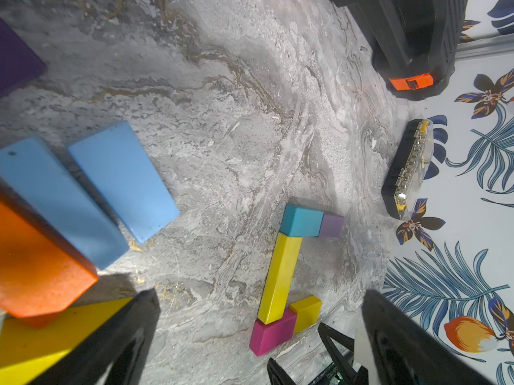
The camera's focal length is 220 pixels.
the teal block @ (302, 219) width - 0.031 m
length estimate for the long yellow block @ (287, 244) - 0.088 m
less depth (the short yellow block @ (307, 307) vs the teal block @ (302, 219)) - The teal block
the long yellow block @ (287, 244) distance to camera - 0.227 m
